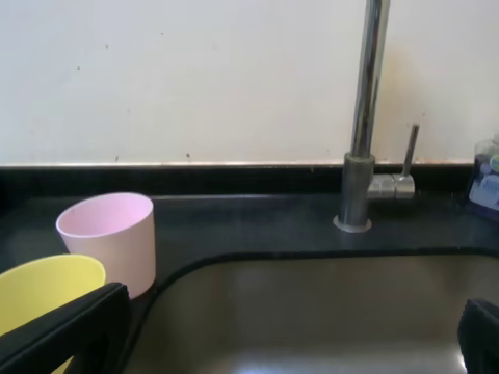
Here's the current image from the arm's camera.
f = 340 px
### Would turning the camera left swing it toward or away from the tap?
away from

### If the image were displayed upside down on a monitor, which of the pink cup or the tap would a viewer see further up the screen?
the pink cup

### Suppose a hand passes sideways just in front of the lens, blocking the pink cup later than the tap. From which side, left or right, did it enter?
right

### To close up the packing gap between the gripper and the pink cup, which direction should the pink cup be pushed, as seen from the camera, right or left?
right

